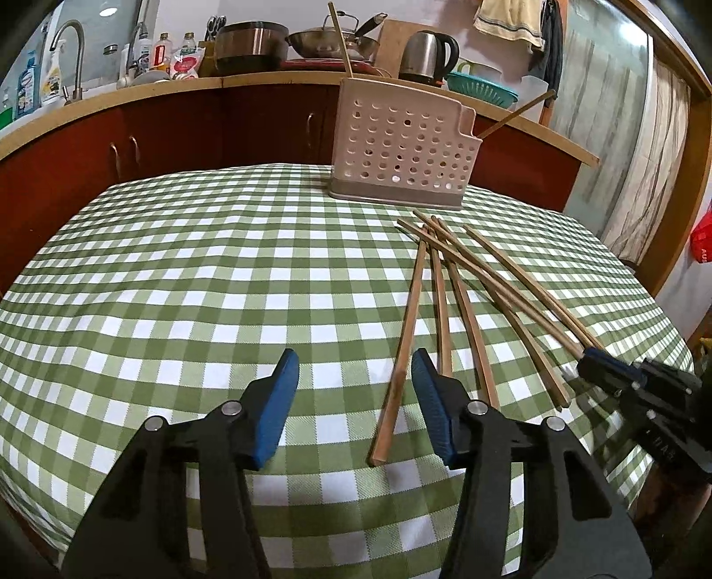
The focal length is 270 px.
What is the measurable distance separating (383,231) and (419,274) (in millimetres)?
74

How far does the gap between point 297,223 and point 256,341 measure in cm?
14.5

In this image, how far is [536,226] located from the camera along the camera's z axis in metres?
0.378

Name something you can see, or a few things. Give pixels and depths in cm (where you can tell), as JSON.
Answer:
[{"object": "perforated pink utensil holder", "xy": [400, 151], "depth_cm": 28.3}, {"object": "green checked tablecloth", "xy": [200, 290], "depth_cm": 16.8}, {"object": "sink tap", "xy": [79, 55]}, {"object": "kettle", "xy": [426, 53]}, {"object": "red kitchen counter", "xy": [177, 116], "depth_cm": 50.4}]

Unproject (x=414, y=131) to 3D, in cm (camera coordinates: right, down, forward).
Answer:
(6.5, -17.6, 26.8)

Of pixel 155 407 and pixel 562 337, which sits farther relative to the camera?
pixel 562 337

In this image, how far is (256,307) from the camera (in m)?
0.165

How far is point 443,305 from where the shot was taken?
7.26 inches

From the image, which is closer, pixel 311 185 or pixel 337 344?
pixel 337 344

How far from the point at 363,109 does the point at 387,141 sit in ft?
0.154

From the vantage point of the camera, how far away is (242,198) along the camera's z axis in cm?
28.8

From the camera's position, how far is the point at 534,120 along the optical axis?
72.0 centimetres

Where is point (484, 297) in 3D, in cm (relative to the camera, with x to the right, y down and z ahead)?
(10.5, 0.8, 20.7)

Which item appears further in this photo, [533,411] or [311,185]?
[311,185]

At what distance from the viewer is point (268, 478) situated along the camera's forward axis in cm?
9.1

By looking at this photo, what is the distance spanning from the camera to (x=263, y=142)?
710 millimetres

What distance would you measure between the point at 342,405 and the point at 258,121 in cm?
82.7

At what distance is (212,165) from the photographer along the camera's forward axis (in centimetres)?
72.8
